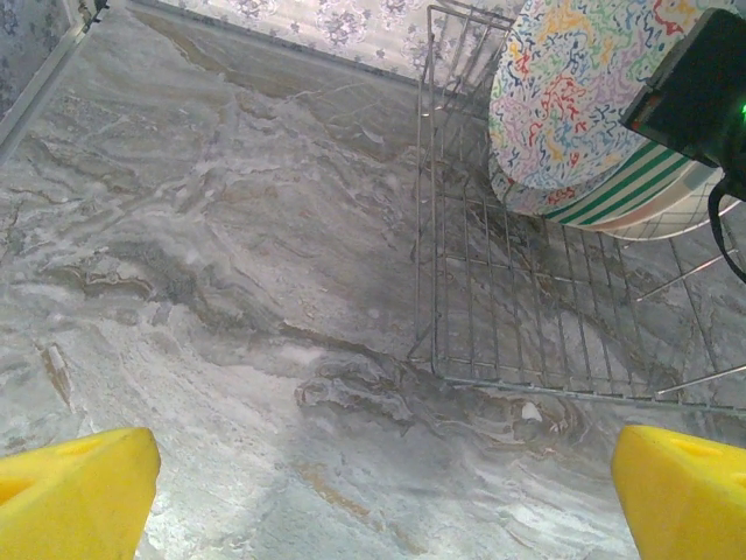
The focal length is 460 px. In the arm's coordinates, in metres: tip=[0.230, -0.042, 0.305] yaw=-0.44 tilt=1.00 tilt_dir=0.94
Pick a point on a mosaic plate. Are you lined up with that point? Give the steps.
Mosaic plate: at (583, 93)
Where the gripper would land, going straight down: (275, 518)
Gap right in the picture ≈ 0.224 m
Gap up in the picture ≈ 0.336 m
Picture right, in the arm's axes = (cos(yaw), sin(yaw)) = (cos(-0.44), sin(-0.44)) = (0.905, -0.426)
Picture up, in the arm's axes = (-sin(yaw), cos(yaw)) = (0.426, 0.905)
Move = gap right * picture right + gap up * picture up = 0.224 * (0.905, -0.426) + 0.336 * (0.426, 0.905) = (0.346, 0.209) m
Goal = tip + move = (0.230, -0.042) + (0.346, 0.209) = (0.576, 0.167) m
Distance to move = sqrt(0.346^2 + 0.209^2) = 0.404 m
Lined up (within 0.02 m)? 0.404 >= 0.02, so no
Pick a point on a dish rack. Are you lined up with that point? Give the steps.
Dish rack: at (525, 303)
Where the gripper would land, going straight down: (275, 518)
Gap right in the picture ≈ 0.246 m
Gap up in the picture ≈ 0.212 m
Picture right, in the arm's axes = (cos(yaw), sin(yaw)) = (cos(-0.44), sin(-0.44)) = (0.905, -0.426)
Picture up, in the arm's axes = (-sin(yaw), cos(yaw)) = (0.426, 0.905)
Move = gap right * picture right + gap up * picture up = 0.246 * (0.905, -0.426) + 0.212 * (0.426, 0.905) = (0.313, 0.087) m
Goal = tip + move = (0.230, -0.042) + (0.313, 0.087) = (0.543, 0.045) m
Distance to move = sqrt(0.313^2 + 0.087^2) = 0.325 m
Lined up (within 0.02 m)? 0.325 >= 0.02, so no
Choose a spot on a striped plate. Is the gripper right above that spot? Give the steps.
Striped plate: at (630, 193)
Where the gripper would land, going straight down: (275, 518)
Gap right in the picture ≈ 0.301 m
Gap up in the picture ≈ 0.280 m
Picture right, in the arm's axes = (cos(yaw), sin(yaw)) = (cos(-0.44), sin(-0.44)) = (0.905, -0.426)
Picture up, in the arm's axes = (-sin(yaw), cos(yaw)) = (0.426, 0.905)
Move = gap right * picture right + gap up * picture up = 0.301 * (0.905, -0.426) + 0.280 * (0.426, 0.905) = (0.392, 0.125) m
Goal = tip + move = (0.230, -0.042) + (0.392, 0.125) = (0.622, 0.083) m
Distance to move = sqrt(0.392^2 + 0.125^2) = 0.411 m
Lined up (within 0.02 m)? 0.411 >= 0.02, so no
